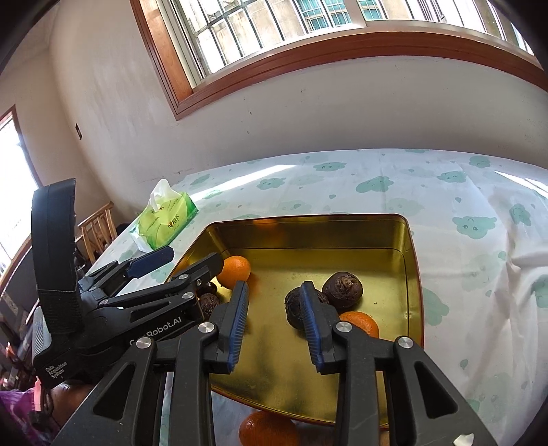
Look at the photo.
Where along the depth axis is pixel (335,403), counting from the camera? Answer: 113 mm
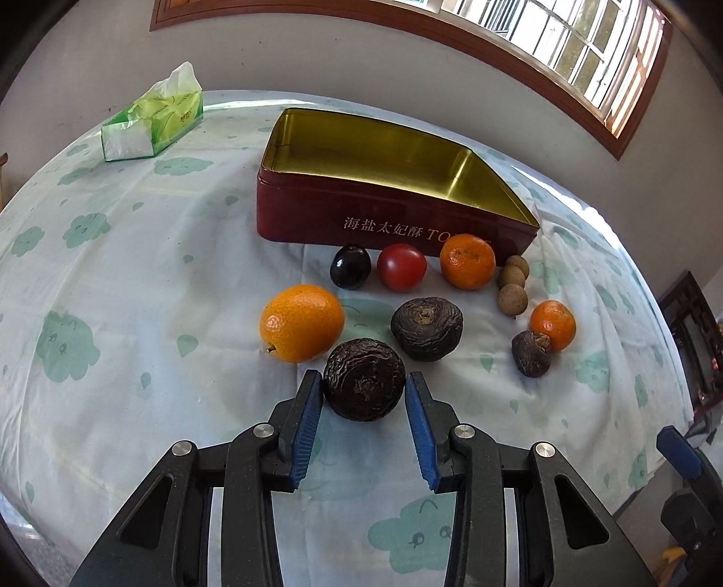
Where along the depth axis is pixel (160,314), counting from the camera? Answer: 124 mm
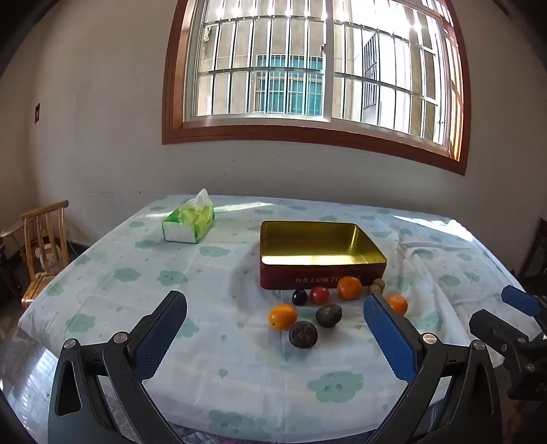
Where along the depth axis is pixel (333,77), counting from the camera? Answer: 769 mm
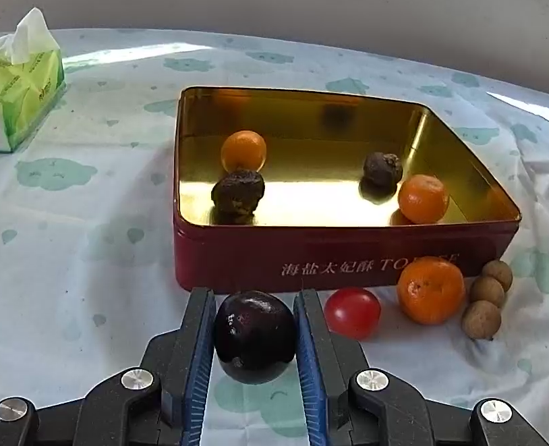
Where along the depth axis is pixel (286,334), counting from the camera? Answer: 112 mm
